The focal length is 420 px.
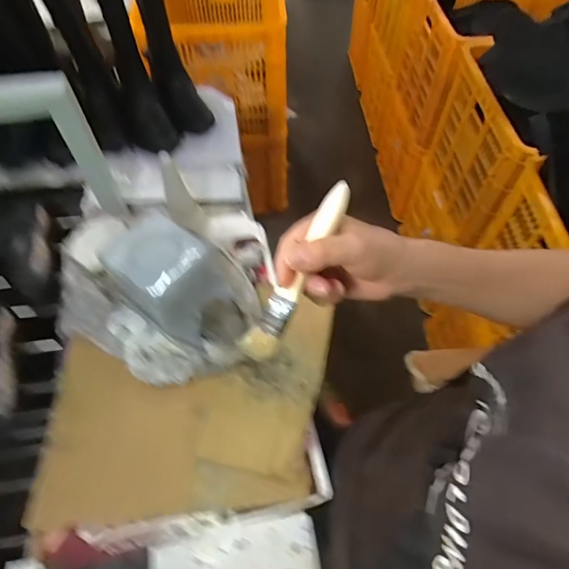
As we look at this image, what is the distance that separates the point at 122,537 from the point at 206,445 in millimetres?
128

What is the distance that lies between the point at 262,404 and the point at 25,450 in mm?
326

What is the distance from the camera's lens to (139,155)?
0.824 m

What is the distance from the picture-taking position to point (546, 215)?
740 mm

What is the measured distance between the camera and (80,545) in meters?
0.482

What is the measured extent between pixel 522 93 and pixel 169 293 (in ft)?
2.859

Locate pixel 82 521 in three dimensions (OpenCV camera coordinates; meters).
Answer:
(-0.228, 0.267, 0.488)

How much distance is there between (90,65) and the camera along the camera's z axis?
2.617 ft

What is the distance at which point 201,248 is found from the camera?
0.537 m

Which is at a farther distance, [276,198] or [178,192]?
[276,198]

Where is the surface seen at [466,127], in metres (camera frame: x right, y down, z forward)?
(0.482, -0.417, 1.080)

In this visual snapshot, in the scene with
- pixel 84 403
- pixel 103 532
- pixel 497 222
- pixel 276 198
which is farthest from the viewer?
pixel 276 198

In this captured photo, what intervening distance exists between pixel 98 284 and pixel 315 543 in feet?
1.483

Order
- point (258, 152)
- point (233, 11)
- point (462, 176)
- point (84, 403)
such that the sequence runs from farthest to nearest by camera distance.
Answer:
point (233, 11), point (258, 152), point (462, 176), point (84, 403)

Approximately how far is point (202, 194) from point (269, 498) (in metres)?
0.521

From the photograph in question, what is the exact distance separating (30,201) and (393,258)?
2.419ft

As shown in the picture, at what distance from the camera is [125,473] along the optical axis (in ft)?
1.668

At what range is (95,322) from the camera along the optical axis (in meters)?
0.583

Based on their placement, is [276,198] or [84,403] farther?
[276,198]

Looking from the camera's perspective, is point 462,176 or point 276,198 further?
point 276,198

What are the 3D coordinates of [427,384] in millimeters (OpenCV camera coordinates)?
(250, 174, 723)

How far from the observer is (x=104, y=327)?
585 millimetres

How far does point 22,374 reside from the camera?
63.1 centimetres
